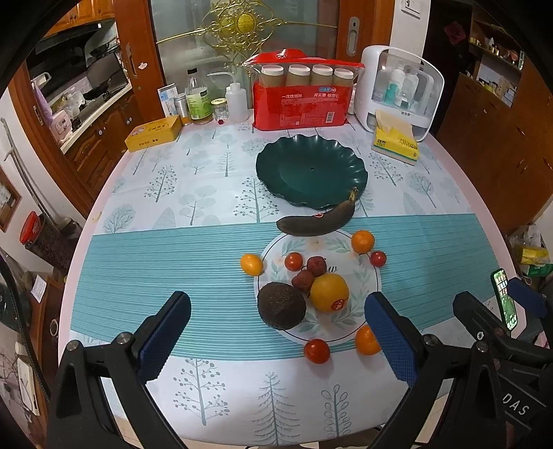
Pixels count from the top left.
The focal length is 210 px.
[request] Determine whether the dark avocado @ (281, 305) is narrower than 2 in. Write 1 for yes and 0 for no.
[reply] 0
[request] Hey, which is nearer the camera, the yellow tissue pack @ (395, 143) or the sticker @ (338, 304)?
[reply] sticker
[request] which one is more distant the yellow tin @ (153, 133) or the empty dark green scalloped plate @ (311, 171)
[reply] yellow tin
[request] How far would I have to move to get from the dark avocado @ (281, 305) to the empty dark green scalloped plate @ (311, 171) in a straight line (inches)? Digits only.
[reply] 12.2
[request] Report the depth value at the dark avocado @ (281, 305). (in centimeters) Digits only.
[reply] 24.0
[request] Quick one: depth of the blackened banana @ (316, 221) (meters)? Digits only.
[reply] 0.339
